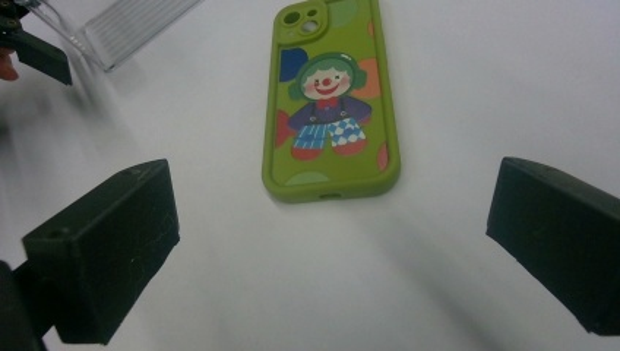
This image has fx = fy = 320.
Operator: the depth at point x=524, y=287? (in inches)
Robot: around 5.2 in
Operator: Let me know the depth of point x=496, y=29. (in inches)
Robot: around 7.5 in
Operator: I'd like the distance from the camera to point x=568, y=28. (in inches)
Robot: around 7.0 in
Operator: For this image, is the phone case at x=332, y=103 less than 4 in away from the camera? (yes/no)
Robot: no
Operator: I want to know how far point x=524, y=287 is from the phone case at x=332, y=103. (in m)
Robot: around 0.131 m
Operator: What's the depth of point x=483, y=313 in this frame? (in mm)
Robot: around 133 mm
